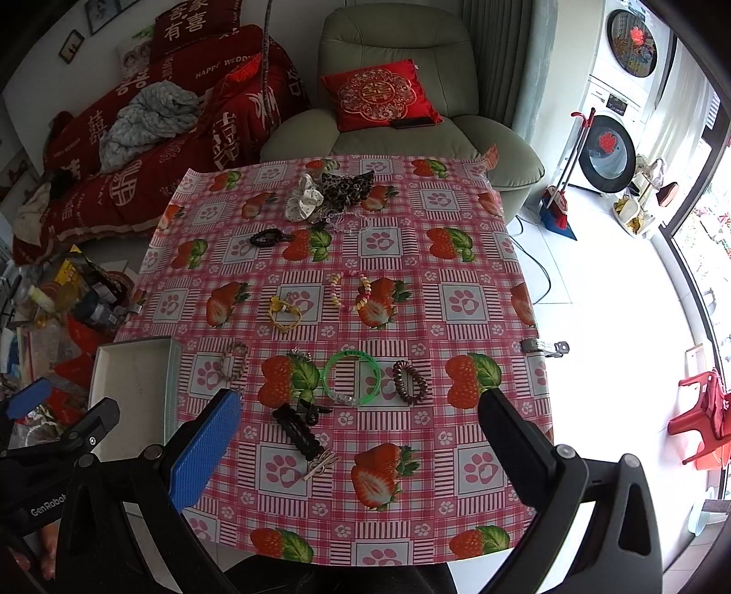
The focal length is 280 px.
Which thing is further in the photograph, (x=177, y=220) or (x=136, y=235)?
(x=136, y=235)

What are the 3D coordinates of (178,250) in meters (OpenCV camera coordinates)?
(-0.385, -0.132, 0.506)

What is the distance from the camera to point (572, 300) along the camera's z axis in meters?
1.044

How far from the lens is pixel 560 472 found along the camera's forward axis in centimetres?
5.6

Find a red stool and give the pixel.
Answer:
(704, 425)

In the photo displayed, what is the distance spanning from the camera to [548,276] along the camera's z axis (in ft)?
3.649

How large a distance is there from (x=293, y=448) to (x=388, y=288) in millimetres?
271

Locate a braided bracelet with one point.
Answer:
(235,361)

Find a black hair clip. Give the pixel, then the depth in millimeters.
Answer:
(297, 432), 328 millimeters

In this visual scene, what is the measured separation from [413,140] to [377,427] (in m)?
0.886

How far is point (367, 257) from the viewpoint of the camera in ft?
1.521

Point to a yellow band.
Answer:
[283, 313]

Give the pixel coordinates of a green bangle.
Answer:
(352, 377)

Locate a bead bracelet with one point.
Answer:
[350, 288]

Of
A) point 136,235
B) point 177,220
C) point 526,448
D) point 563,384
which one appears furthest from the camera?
point 136,235

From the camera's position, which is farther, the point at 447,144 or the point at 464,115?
the point at 464,115

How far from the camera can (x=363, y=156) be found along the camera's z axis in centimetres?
61.8

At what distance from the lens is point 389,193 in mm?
543

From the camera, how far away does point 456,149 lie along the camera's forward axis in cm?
77.4

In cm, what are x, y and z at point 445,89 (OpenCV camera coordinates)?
(39.8, -101.2, 93.4)

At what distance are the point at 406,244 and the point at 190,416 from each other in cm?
44.8

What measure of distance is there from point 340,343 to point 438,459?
207mm

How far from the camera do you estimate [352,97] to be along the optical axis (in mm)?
886
